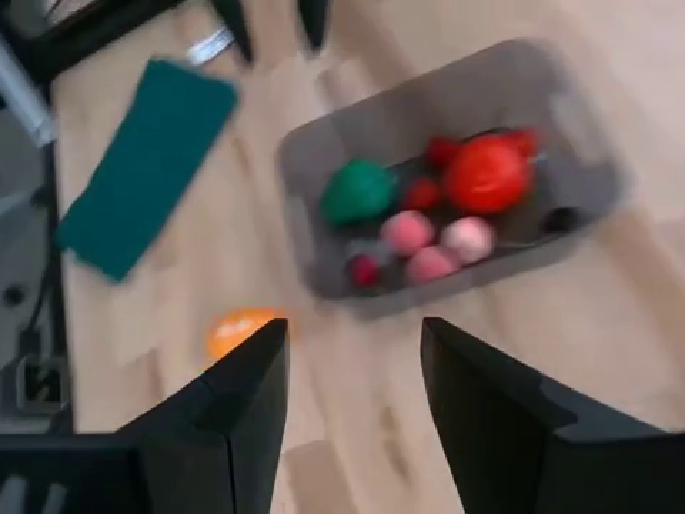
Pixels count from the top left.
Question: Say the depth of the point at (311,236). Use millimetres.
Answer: 347

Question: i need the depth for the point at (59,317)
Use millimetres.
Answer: 442

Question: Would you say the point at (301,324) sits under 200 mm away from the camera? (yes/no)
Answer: no

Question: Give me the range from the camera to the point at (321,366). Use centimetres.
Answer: 35.4

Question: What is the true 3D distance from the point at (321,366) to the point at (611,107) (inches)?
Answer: 11.8

